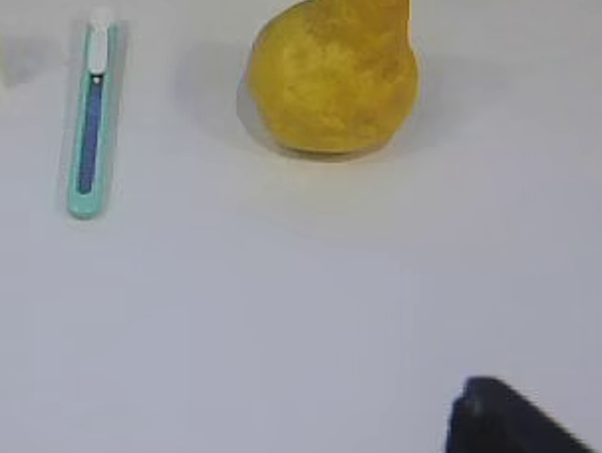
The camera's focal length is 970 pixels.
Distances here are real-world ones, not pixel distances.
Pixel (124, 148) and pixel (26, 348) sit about 11.1 cm from each other.
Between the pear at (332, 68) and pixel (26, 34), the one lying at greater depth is pixel (26, 34).
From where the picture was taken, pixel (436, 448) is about 36.3 cm away.
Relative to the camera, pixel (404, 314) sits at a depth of 39.8 cm.
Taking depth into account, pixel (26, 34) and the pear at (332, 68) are 17.1 cm apart.
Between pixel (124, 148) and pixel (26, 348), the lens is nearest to pixel (26, 348).
